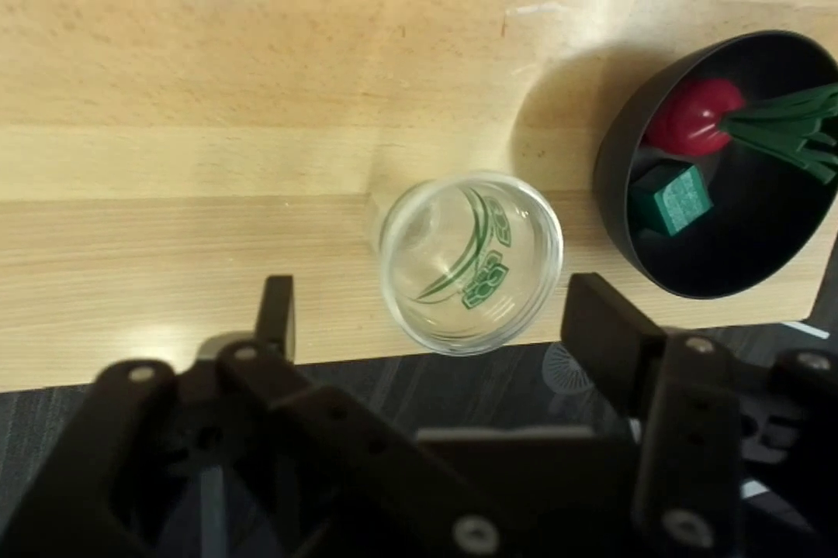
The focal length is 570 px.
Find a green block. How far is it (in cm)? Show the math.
Location: (670, 196)
Edge pixels: (649, 171), (688, 224)
Size in pixels = √((688 - 649)² + (224 - 171)²) = 66 px
Real size ≈ 4.7 cm
Distance = focal length × real size / size in pixels = 570 × 4.7 / 66 = 40.6 cm
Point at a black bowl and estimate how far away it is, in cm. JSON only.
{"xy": [707, 262], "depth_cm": 41.9}
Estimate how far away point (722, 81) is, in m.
0.355
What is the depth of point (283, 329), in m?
0.131
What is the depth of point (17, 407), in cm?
113.3
